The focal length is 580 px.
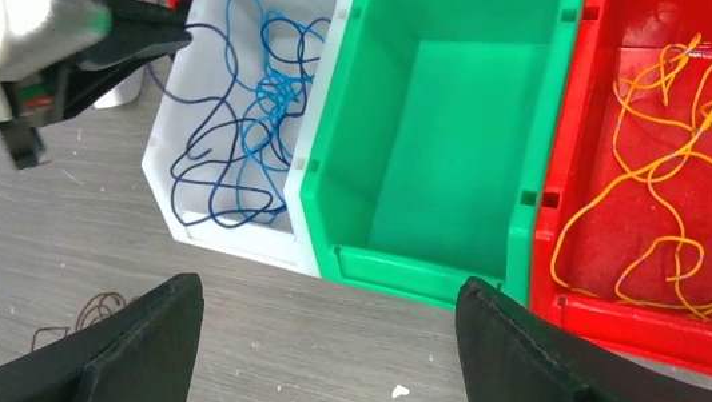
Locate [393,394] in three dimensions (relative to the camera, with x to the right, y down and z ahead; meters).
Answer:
(0.022, 0.115, 0.340)

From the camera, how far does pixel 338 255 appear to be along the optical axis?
32.6 centimetres

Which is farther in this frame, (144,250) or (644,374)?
(144,250)

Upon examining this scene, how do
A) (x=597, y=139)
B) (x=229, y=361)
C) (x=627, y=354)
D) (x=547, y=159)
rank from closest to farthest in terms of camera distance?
(x=547, y=159), (x=627, y=354), (x=597, y=139), (x=229, y=361)

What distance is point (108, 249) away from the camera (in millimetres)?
465

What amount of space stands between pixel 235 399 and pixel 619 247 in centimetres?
25.6

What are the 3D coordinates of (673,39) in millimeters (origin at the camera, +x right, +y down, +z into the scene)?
(166, -84, 308)

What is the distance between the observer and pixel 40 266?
494 millimetres

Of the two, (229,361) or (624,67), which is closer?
(624,67)

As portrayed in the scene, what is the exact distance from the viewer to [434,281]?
30.4 centimetres

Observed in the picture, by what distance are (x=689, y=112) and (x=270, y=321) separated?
0.276 metres

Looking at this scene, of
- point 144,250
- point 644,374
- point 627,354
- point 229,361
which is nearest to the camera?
point 644,374

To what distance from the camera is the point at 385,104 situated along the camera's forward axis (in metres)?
0.358

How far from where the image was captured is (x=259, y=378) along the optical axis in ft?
1.241

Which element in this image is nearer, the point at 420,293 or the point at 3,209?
the point at 420,293

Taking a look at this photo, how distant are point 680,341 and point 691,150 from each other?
0.347ft

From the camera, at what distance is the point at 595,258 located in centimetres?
30.9

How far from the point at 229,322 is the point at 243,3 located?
21.9 cm

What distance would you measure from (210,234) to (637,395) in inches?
13.11

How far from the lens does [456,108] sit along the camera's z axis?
1.202 ft

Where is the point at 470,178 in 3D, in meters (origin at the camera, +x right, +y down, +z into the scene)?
(0.069, -0.013, 0.351)

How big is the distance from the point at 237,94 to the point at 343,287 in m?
0.160

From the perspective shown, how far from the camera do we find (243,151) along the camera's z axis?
425 millimetres
